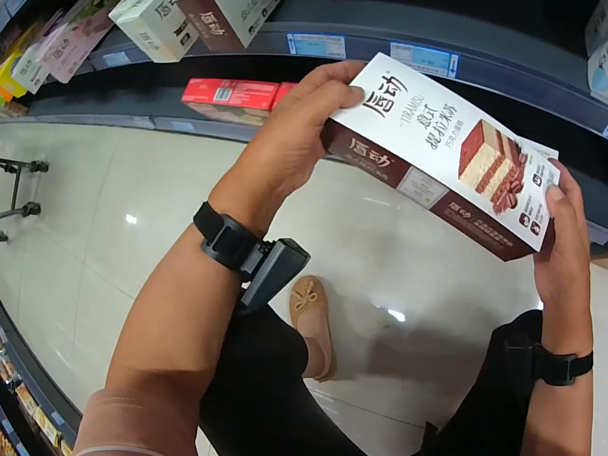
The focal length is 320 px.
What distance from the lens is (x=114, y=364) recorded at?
239 millimetres

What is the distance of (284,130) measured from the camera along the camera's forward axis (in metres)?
0.250

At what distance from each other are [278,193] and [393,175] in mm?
108

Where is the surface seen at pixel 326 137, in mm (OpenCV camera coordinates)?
(22, -94, 324)

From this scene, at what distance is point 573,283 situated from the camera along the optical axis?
22.2cm

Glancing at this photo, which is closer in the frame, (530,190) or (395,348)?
(530,190)

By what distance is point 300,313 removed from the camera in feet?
2.360

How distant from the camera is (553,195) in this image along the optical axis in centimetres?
23.4

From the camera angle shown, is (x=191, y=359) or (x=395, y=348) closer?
(x=191, y=359)

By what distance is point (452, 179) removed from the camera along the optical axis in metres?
0.251

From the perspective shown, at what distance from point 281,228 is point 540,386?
2.319 ft

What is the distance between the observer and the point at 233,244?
0.261 m

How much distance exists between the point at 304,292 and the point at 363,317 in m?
0.152

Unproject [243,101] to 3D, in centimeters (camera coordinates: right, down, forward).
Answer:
(-11.6, -23.6, 55.9)

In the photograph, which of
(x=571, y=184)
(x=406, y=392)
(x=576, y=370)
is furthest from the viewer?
(x=406, y=392)

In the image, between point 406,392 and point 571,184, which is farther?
point 406,392

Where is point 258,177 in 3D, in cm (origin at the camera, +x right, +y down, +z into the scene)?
(-3.7, -4.2, 25.8)

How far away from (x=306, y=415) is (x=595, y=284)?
695 mm

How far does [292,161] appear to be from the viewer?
0.871 ft

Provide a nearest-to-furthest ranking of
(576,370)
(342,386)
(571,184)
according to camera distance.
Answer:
(576,370), (571,184), (342,386)

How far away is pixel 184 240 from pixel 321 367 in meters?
0.508

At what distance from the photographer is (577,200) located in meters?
0.245

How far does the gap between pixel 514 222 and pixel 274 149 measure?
21.7 cm
